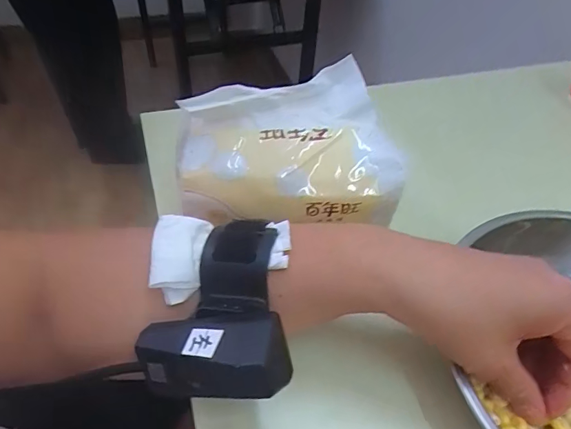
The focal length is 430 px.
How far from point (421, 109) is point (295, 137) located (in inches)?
11.14

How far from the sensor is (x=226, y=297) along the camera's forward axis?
211mm

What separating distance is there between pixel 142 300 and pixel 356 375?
5.16 inches

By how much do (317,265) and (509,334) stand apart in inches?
3.74

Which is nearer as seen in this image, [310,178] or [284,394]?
[284,394]

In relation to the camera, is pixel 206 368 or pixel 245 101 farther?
pixel 245 101

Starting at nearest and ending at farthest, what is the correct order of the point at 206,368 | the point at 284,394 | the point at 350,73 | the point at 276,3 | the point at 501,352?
the point at 206,368, the point at 501,352, the point at 284,394, the point at 350,73, the point at 276,3

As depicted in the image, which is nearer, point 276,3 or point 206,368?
point 206,368

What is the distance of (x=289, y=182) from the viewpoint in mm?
258

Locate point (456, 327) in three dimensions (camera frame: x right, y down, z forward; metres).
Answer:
(0.081, 0.054, 0.202)

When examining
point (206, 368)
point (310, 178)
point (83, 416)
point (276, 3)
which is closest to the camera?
point (206, 368)

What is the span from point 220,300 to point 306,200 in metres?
0.086

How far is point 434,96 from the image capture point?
49.1cm

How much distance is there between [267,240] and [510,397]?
0.155m

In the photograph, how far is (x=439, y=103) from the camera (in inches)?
19.73

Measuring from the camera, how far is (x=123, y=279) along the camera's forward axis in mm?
243

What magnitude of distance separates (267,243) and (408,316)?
0.078 metres

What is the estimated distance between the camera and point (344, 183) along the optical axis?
0.264 metres

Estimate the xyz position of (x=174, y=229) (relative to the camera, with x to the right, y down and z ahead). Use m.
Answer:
(-0.057, 0.008, 0.219)

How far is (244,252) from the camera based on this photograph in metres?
0.212

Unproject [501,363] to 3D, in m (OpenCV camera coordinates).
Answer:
(0.104, 0.072, 0.206)

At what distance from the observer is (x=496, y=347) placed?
0.665 ft

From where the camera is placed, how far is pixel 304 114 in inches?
11.45
